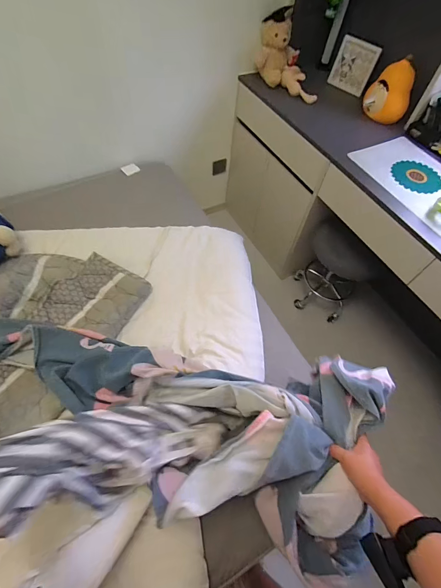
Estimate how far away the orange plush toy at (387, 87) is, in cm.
111.9
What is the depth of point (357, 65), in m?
1.253
